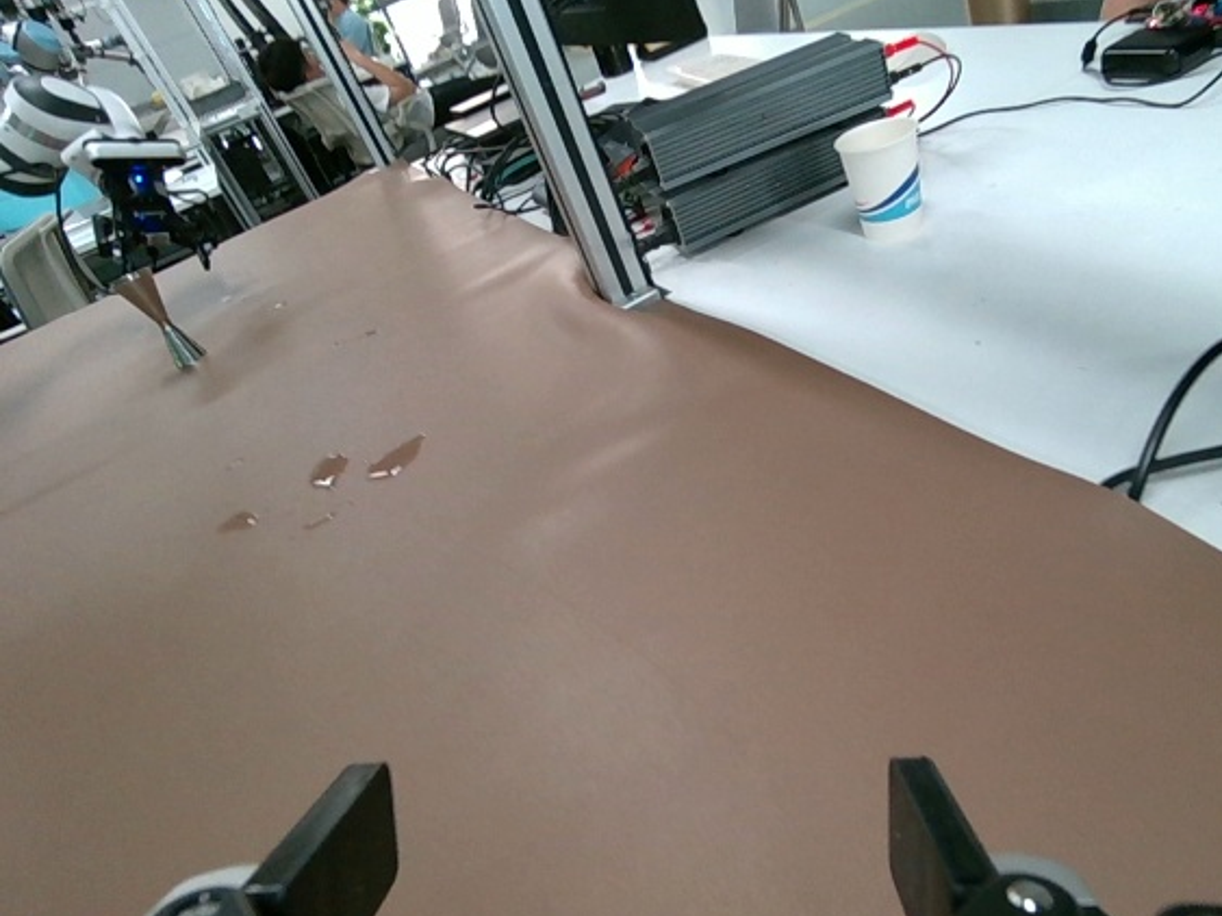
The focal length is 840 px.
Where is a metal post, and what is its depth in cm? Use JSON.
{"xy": [554, 116], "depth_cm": 65.6}
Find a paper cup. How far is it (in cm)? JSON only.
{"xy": [888, 170], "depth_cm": 68.2}
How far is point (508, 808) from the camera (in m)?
0.366
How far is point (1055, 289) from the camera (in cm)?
57.7
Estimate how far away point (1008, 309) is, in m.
0.576
